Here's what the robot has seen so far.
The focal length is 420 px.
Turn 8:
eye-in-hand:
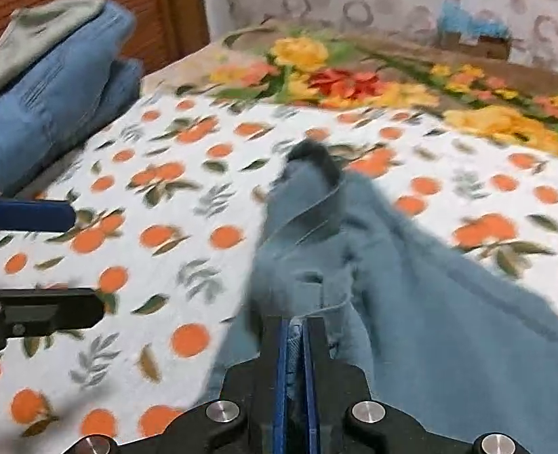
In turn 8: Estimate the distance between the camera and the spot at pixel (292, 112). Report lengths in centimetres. About 33.7 cm
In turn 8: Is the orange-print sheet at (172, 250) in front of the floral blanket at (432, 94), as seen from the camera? Yep
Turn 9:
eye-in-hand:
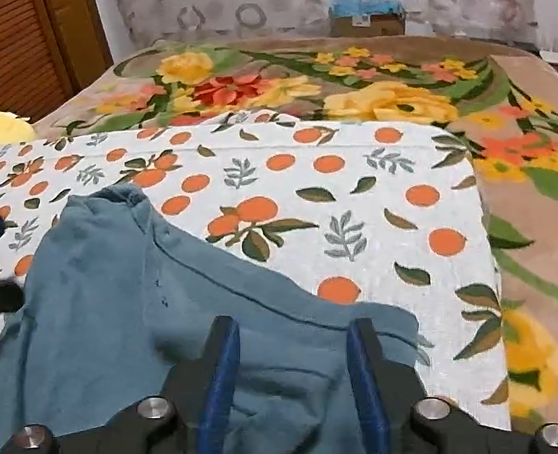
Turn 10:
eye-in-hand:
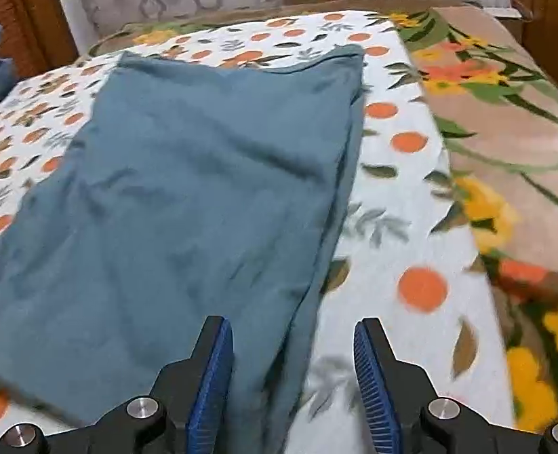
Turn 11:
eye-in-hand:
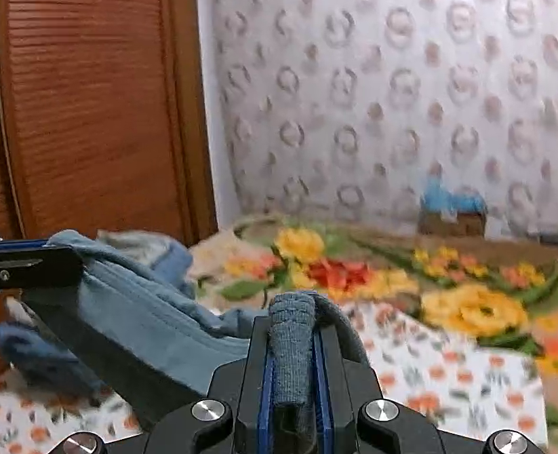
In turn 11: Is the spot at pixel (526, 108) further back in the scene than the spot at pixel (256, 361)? Yep
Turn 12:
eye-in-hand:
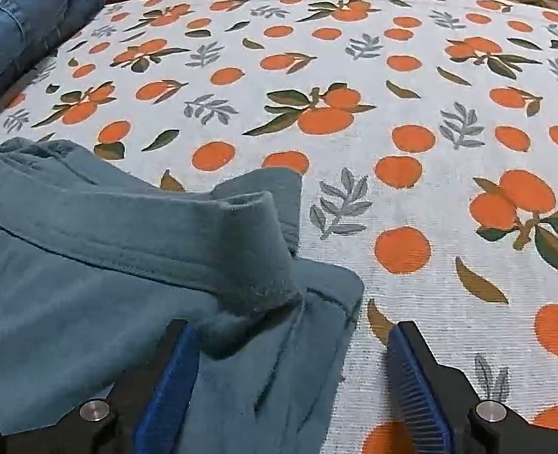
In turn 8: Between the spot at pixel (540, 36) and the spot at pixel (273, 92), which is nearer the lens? The spot at pixel (273, 92)
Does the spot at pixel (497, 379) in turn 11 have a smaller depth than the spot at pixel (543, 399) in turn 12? Nope
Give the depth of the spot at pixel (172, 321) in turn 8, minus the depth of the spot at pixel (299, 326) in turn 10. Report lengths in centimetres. 5.5 cm
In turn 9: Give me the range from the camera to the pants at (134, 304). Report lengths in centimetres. About 18.3 cm
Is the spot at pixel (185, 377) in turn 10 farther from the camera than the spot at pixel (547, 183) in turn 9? Nope
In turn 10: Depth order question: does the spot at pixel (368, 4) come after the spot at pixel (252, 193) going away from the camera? Yep
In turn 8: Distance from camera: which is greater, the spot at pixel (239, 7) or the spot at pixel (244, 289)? The spot at pixel (239, 7)
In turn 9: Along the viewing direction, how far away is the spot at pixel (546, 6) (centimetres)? About 152.8 cm
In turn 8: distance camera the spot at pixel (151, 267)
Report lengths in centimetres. About 22.2 cm
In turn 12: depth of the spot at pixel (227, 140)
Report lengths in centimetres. About 21.1 cm
